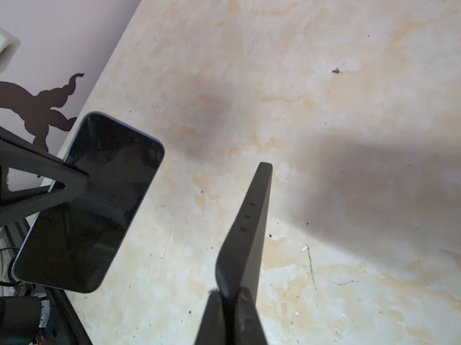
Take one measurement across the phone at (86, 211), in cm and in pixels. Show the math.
Physical size ≈ 14.5 cm
Edge pixels: (51, 286), (128, 126)
Size in the image = √((128 − 51)² + (286 − 126)²) = 178 px
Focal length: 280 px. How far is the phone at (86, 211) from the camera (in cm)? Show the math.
Depth = focal length × physical size / size in the image = 280 × 14.5 / 178 = 22.8 cm
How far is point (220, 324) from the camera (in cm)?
7.5
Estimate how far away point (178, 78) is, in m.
0.466
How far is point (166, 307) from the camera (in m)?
0.318
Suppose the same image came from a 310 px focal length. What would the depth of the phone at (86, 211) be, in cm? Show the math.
Depth = focal length × physical size / size in the image = 310 × 14.5 / 178 = 25.3 cm
